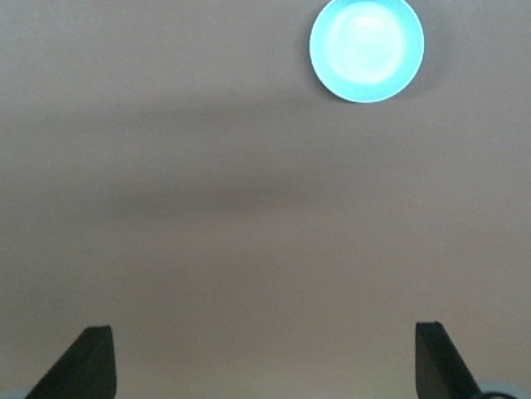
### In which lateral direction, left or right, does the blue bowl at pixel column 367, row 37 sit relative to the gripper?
Right.

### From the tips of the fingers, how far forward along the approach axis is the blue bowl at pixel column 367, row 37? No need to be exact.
16 in.

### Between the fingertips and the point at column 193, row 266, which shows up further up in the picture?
The point at column 193, row 266.

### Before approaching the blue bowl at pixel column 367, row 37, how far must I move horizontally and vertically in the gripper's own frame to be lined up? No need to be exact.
Right: 4 in; up: 5 in.

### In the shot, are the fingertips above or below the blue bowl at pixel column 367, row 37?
Below.

